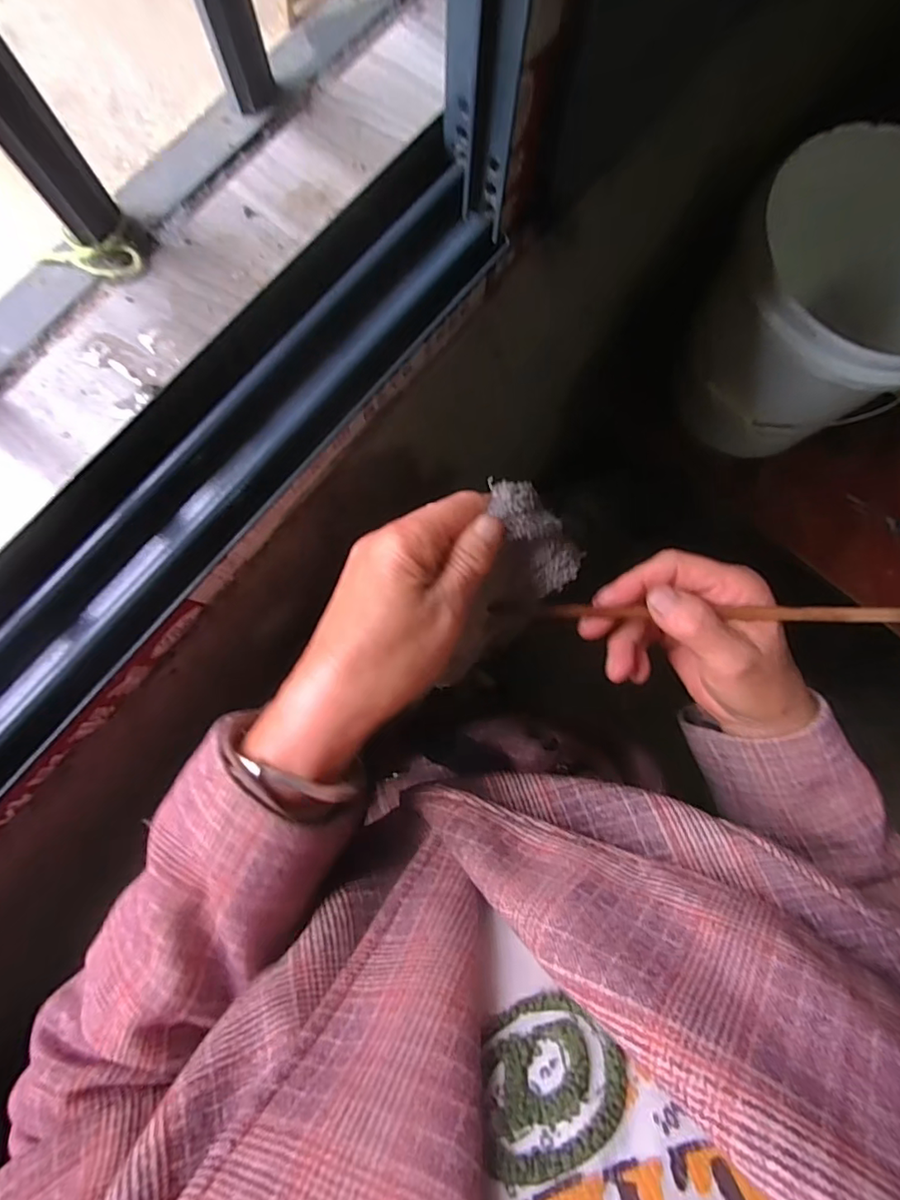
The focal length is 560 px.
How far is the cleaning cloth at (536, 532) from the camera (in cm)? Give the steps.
Edge pixels: (500, 480), (560, 592)
True span ~ 6.5 cm
Span in pixels = sqrt((560 - 500)**2 + (592 - 480)**2) = 127 px
Depth = focal length * true span / span in pixels = 560 * 6.5 / 127 = 28.7 cm
